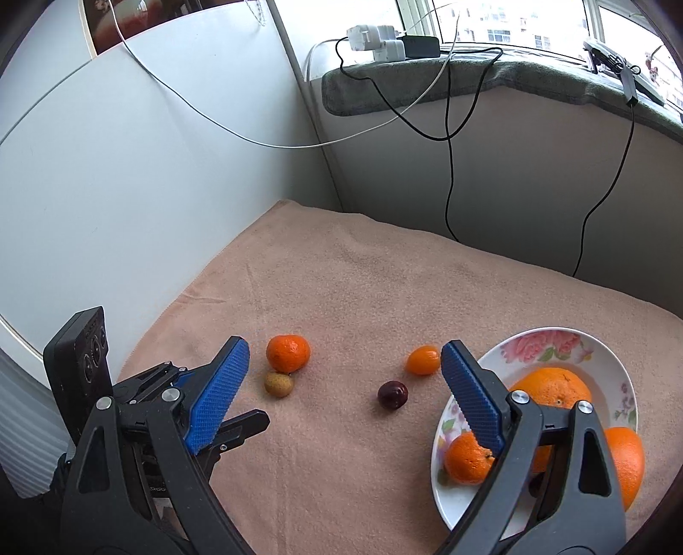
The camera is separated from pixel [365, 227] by 0.342 metres.
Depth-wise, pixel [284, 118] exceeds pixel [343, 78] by 0.060 metres.
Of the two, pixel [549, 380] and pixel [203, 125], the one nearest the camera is pixel [549, 380].
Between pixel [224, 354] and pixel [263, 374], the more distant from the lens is pixel [263, 374].
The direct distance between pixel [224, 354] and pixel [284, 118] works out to 0.436 metres.
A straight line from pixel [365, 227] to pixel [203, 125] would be 0.278 metres long.
